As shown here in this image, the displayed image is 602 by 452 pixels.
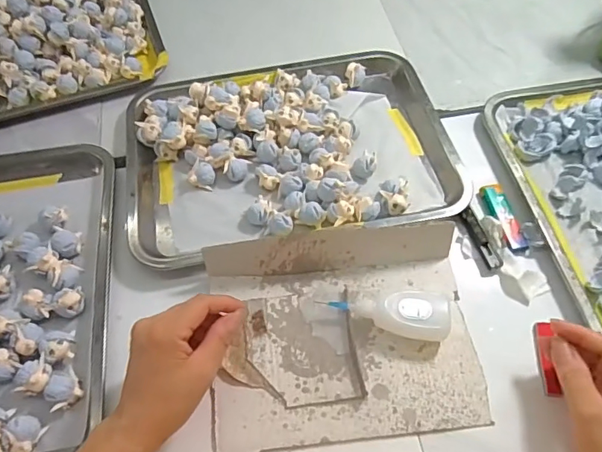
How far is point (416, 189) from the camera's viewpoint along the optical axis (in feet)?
1.68

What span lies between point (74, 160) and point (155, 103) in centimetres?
11.6

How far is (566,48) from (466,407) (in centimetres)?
50.2

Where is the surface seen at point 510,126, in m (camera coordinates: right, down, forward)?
(0.242, -0.114, 0.553)

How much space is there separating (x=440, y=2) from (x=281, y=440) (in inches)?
25.32

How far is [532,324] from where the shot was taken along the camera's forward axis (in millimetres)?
433

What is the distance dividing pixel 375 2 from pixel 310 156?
0.33 meters

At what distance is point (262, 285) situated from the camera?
454 mm

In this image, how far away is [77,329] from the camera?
43.4 cm

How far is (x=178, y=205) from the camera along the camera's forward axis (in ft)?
1.65

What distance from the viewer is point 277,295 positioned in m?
0.45

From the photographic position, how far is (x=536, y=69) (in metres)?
0.62

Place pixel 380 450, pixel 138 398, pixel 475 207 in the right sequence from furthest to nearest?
pixel 475 207 > pixel 380 450 > pixel 138 398

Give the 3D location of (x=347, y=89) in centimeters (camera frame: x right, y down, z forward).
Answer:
(5.8, -17.0, 59.6)

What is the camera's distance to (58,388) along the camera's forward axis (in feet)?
1.27

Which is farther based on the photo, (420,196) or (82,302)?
(420,196)

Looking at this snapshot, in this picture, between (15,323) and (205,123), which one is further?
(205,123)

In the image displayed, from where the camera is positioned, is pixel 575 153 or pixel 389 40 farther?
pixel 389 40

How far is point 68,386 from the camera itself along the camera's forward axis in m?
0.39

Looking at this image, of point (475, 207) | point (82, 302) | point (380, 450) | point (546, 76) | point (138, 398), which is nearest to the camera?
point (138, 398)

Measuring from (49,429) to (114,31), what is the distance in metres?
0.50

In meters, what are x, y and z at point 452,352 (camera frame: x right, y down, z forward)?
(0.135, 0.113, 0.419)

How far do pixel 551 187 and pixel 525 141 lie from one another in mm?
61
